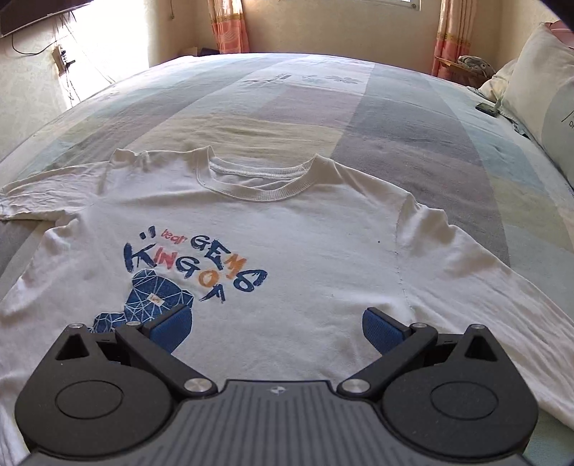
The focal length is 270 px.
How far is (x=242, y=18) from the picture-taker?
1.705 metres

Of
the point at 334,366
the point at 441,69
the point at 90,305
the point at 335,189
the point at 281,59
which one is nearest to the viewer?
the point at 334,366

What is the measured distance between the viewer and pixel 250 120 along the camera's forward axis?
16.80 inches

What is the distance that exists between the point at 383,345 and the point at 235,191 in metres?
0.226

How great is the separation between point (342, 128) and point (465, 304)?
1.063ft

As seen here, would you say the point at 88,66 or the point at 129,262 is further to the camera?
the point at 88,66

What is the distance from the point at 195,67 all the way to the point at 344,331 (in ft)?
3.863

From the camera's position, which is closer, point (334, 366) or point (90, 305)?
point (334, 366)

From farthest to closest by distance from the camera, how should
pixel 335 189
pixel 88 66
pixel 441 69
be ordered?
pixel 441 69, pixel 88 66, pixel 335 189

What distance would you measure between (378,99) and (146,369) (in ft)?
2.117

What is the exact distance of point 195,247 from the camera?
9.36 inches

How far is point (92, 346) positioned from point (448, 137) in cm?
54.8

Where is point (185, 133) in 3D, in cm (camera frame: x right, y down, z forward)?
(-15.7, -19.2, 40.6)

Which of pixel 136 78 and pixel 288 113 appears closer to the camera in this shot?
pixel 288 113

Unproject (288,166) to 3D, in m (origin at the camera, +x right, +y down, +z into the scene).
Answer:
(0.013, -0.098, 0.320)

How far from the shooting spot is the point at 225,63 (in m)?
0.948

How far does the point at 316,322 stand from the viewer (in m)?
0.182

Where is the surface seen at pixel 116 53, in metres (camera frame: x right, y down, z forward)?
(-1.231, -1.469, 1.342)

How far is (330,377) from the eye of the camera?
0.154 m

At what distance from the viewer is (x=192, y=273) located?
219 millimetres

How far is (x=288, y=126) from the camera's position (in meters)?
0.403

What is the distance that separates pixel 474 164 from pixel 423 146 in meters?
0.093

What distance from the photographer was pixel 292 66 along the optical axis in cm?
77.1
